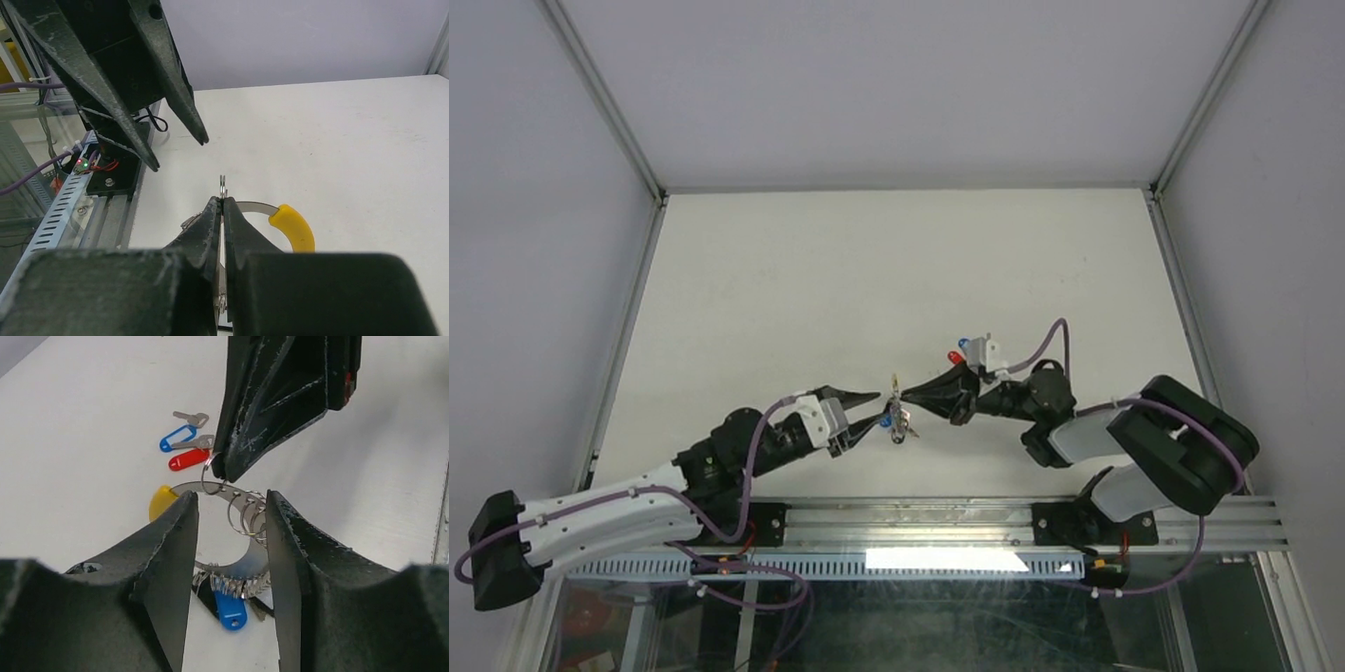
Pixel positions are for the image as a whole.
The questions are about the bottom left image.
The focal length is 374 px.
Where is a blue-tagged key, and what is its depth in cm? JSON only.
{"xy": [231, 609], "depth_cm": 29.4}
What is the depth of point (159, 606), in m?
0.077
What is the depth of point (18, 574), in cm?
3.4
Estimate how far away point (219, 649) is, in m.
0.286
